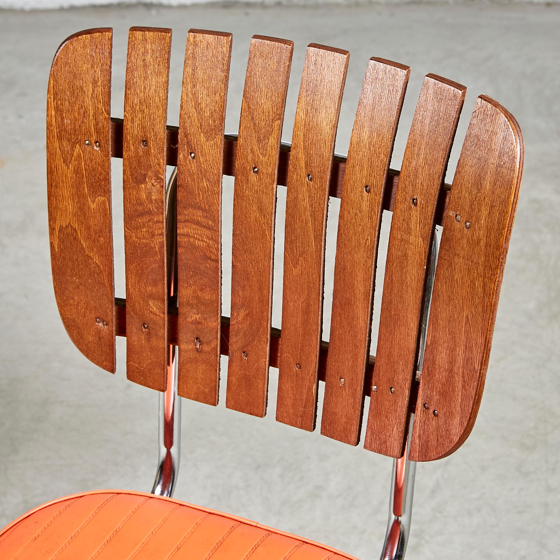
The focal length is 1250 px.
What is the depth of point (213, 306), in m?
1.09
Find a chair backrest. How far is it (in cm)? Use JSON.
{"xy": [302, 239], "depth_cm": 102.5}
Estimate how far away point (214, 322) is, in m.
1.09
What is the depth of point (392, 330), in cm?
101.7
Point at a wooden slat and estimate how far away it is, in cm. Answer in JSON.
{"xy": [360, 248], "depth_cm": 100.5}
